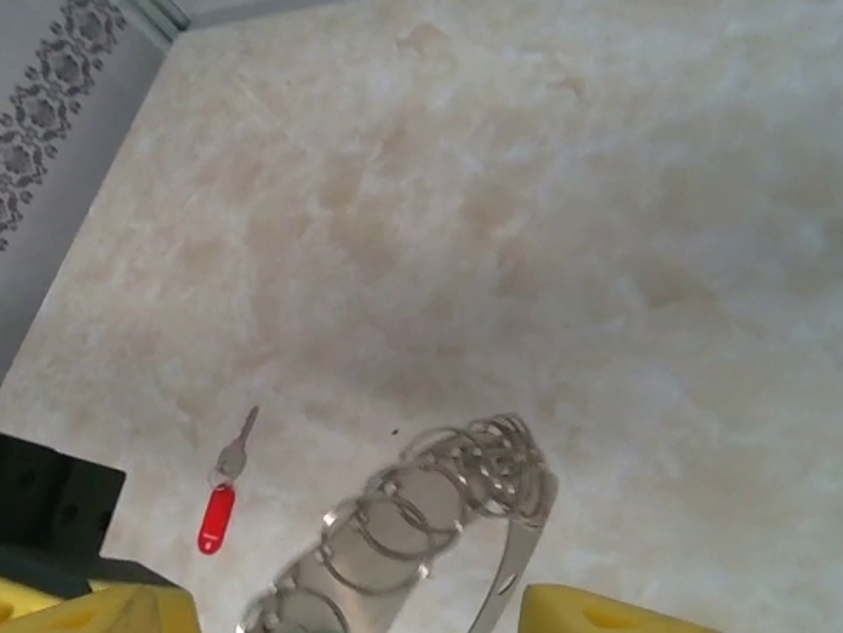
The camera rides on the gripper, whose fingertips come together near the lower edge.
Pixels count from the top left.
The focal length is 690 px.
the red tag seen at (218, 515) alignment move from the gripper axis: 8.0 cm to the left and 23.0 cm down.
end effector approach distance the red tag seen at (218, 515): 30.9 cm.
